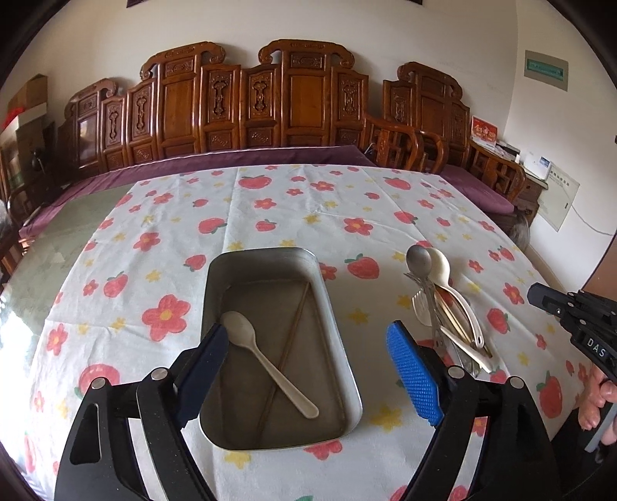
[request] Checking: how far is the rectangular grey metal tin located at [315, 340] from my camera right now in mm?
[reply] 249
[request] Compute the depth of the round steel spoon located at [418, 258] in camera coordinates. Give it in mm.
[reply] 314
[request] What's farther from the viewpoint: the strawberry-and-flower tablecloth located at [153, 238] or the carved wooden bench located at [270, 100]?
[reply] carved wooden bench
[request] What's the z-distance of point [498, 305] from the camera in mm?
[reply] 294
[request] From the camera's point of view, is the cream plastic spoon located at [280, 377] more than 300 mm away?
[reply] No.
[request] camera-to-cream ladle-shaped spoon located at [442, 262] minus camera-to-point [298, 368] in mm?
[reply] 101
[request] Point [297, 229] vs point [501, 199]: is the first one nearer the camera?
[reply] Yes.
